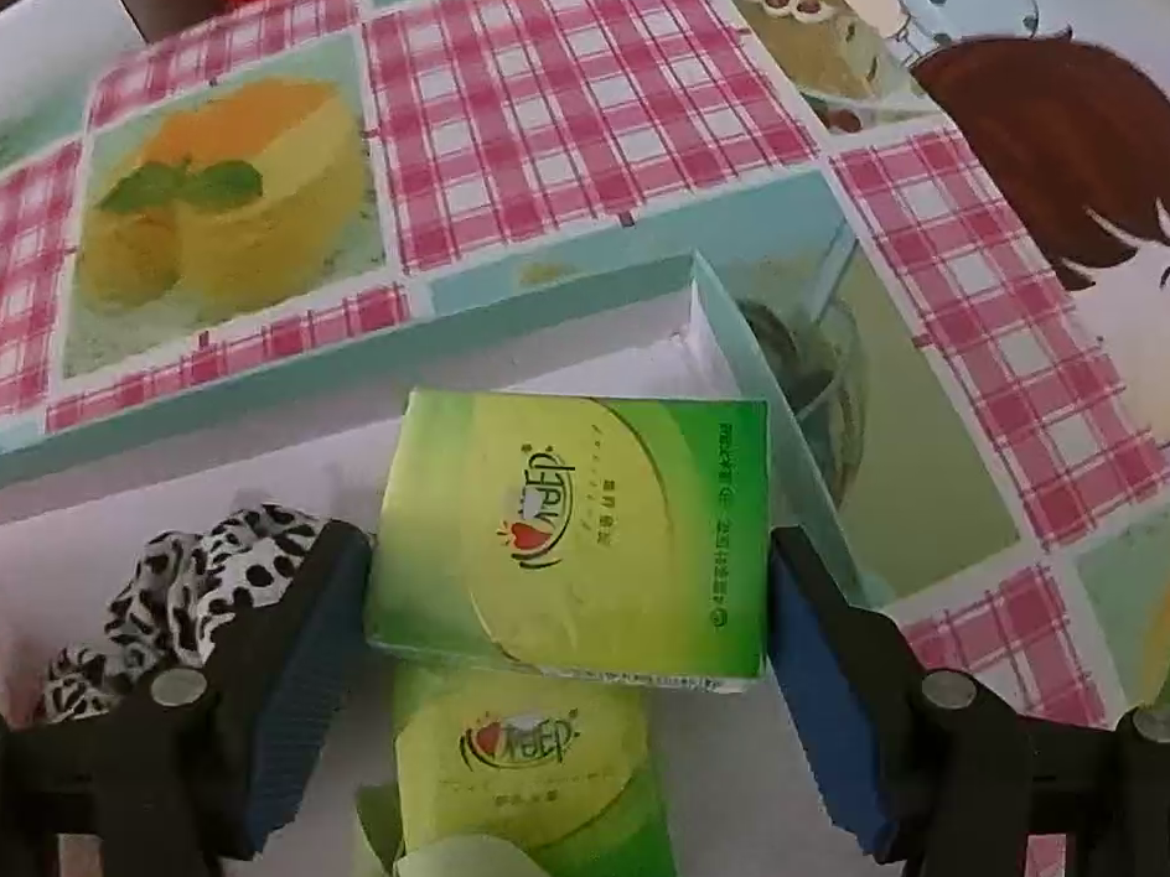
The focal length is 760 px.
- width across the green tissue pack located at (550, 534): 6cm
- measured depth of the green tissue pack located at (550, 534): 12cm
